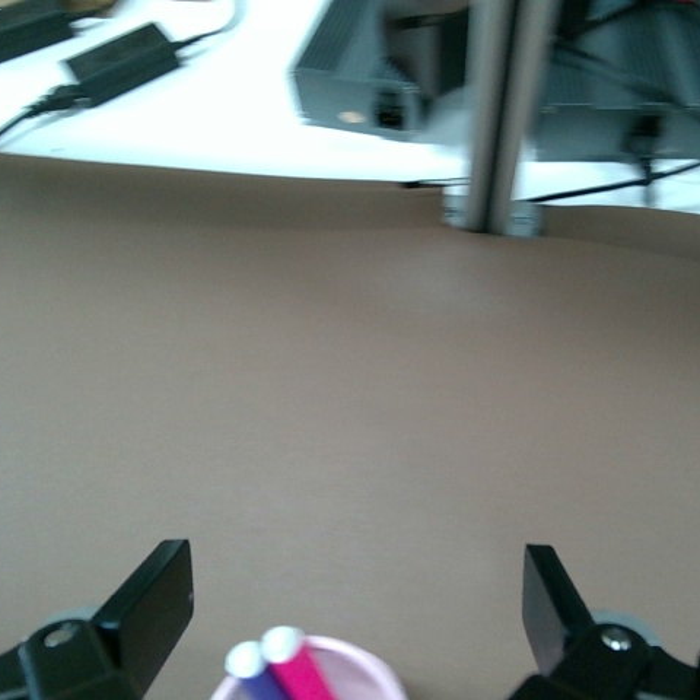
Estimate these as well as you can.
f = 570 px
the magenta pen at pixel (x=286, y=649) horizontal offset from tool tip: Left: 3.4 cm.
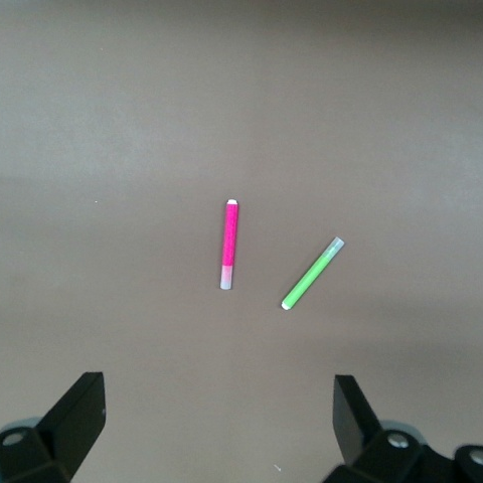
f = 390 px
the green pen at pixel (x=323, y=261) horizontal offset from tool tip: Right: 12.5 cm.
